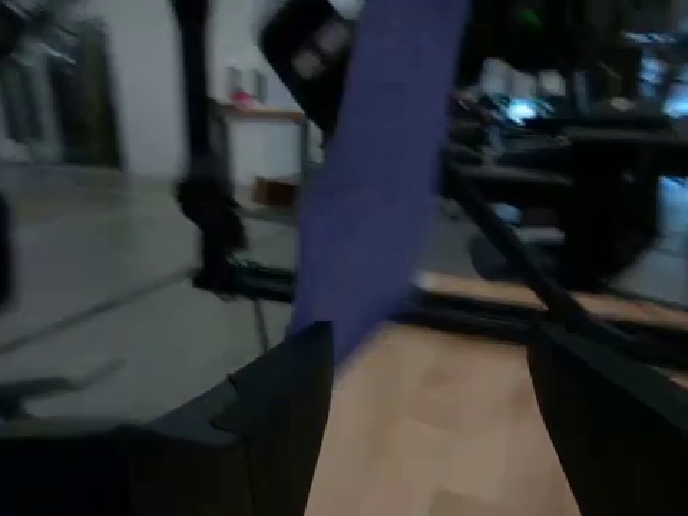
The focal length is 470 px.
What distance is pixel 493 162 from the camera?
93.4cm

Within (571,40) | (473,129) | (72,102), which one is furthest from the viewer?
(72,102)

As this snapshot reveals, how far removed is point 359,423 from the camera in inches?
14.65

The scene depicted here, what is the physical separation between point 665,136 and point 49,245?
3748mm

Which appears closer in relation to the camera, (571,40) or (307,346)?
(307,346)

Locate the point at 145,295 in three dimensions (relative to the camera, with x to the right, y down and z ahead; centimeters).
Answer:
(-106.1, 20.5, 259.5)

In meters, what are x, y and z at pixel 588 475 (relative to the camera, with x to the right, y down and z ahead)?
(0.042, 0.037, 0.076)

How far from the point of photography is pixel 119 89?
206.32 inches

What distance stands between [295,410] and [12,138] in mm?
6470

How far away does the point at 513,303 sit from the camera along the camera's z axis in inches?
21.84

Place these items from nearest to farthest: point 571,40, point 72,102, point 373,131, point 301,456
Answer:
point 301,456 < point 373,131 < point 571,40 < point 72,102

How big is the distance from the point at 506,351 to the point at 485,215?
0.144 meters

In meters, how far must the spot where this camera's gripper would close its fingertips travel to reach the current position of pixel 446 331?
0.426

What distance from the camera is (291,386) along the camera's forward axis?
7.5cm

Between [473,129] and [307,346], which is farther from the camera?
[473,129]

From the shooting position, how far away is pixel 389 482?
31.0cm

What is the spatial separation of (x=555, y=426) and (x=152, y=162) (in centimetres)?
590.4

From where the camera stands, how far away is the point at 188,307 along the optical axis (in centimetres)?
244.9

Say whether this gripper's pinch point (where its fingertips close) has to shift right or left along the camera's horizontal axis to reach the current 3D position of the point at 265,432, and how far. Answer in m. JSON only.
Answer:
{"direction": "left", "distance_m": 0.031}

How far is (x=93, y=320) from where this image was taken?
7.610ft

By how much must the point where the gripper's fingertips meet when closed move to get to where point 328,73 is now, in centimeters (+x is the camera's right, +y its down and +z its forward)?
(-2.8, -11.0, 12.3)

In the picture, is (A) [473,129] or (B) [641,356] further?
(A) [473,129]

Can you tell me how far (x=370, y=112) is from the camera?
12.9 cm

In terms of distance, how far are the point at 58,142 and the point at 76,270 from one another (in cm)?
307.7

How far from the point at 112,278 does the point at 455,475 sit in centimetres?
288.4

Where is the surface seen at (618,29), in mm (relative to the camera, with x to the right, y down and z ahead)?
(167, -139, 266)

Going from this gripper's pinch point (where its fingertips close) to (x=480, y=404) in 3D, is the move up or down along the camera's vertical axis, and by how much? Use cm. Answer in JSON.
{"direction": "down", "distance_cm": 10.7}
